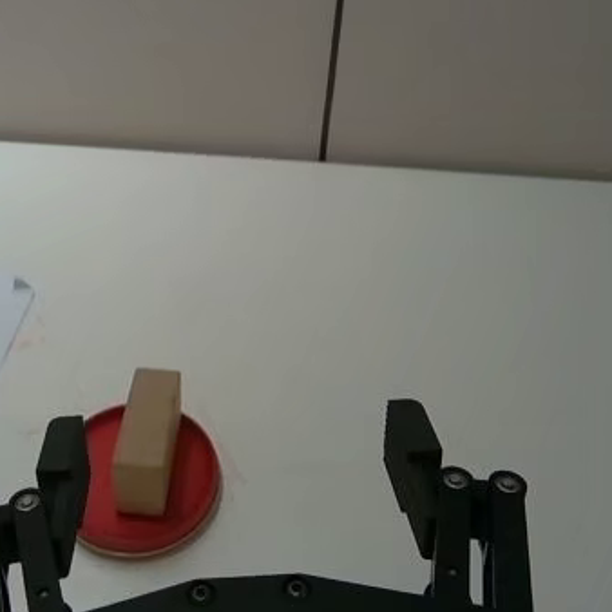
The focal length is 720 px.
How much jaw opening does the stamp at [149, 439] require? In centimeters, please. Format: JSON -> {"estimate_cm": 2.0}
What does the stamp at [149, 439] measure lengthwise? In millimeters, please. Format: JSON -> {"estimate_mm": 54}
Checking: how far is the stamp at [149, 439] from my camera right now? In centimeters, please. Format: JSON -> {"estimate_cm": 25.6}
